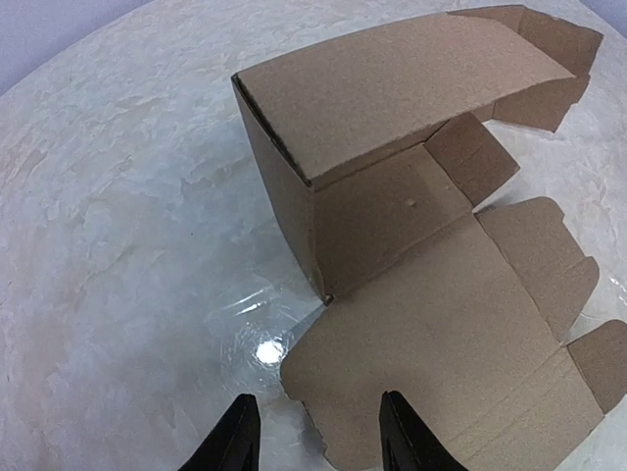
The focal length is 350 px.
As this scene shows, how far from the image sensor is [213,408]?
16.2 centimetres

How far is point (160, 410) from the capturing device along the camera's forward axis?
0.161 metres

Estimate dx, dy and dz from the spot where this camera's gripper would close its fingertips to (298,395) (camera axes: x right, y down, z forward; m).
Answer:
(-0.009, 0.028, 0.065)

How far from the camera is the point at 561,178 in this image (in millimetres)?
213

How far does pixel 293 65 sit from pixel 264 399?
156mm

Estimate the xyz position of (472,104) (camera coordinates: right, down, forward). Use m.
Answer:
(0.054, -0.045, 0.105)

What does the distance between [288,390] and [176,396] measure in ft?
0.207

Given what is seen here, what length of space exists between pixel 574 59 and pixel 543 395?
0.203m

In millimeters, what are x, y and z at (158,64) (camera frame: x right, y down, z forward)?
(-148, -163, 278)

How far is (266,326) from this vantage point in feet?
0.592

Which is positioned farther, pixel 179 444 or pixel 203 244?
pixel 203 244

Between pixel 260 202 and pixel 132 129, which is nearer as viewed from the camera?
pixel 260 202

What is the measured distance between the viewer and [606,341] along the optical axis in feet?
0.479

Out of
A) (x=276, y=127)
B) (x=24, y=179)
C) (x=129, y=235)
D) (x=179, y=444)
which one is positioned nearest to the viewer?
(x=276, y=127)

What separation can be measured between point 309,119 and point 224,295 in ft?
0.391

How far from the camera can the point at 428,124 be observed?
101 mm

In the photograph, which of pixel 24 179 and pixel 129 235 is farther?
pixel 24 179

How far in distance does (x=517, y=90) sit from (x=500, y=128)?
14.2 centimetres

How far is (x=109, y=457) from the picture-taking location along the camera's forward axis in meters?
0.148

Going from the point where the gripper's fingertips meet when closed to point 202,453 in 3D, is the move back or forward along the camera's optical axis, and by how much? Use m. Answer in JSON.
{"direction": "back", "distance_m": 0.032}

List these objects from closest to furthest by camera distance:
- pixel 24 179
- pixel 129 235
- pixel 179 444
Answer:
pixel 179 444 → pixel 129 235 → pixel 24 179

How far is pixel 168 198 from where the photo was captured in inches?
8.47

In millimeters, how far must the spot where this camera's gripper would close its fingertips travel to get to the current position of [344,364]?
76

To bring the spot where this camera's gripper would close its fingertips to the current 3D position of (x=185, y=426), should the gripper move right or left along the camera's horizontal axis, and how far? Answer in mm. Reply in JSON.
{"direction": "left", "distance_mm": 71}

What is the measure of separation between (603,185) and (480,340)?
178 mm

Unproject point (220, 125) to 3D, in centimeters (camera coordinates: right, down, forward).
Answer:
(-6.9, -8.1, 23.9)

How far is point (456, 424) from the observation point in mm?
154
